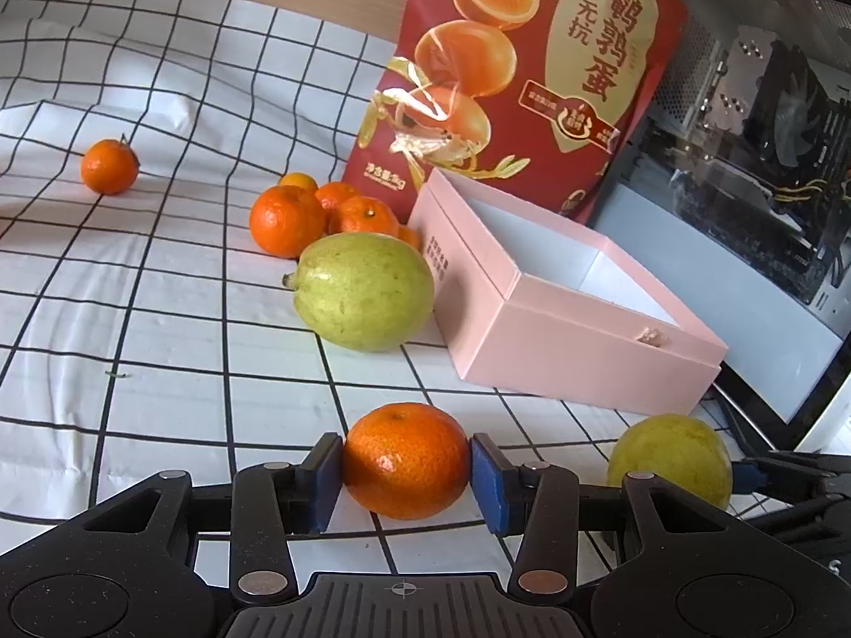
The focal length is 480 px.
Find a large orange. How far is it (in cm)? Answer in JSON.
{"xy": [406, 454], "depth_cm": 13.0}
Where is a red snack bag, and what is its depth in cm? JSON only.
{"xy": [536, 44], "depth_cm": 35.6}
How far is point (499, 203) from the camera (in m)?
0.40
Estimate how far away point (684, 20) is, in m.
0.36
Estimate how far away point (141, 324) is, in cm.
19.2
